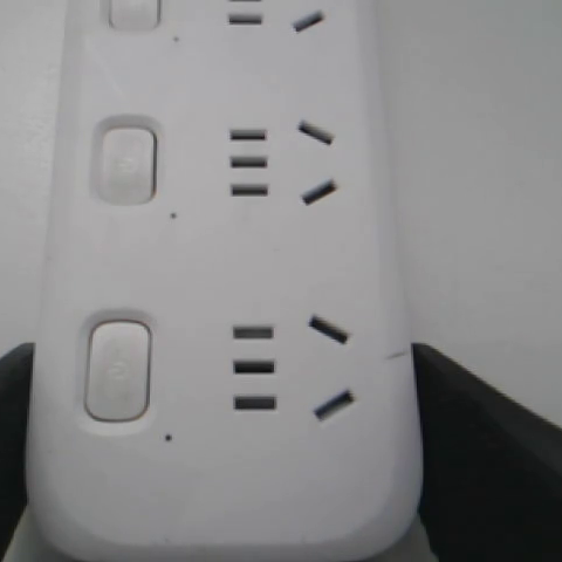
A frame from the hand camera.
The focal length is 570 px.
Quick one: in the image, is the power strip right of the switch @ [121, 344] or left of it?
Right

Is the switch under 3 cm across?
Yes

